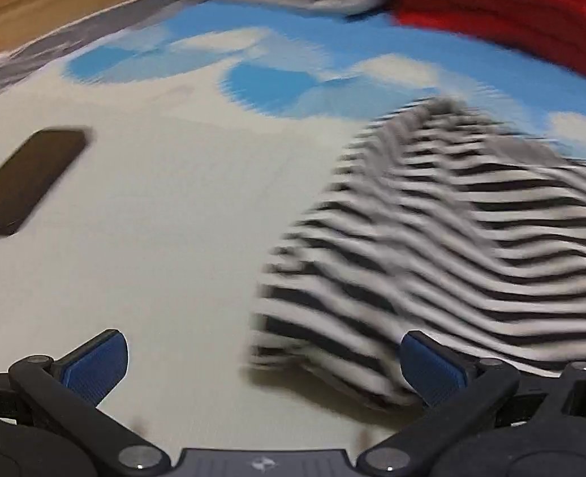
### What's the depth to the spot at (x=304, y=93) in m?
about 0.518m

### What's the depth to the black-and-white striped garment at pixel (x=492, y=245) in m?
about 0.264m

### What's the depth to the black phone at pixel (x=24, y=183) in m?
about 0.358m

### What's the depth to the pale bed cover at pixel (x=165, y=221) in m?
about 0.331m

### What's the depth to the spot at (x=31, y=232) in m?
about 0.317m

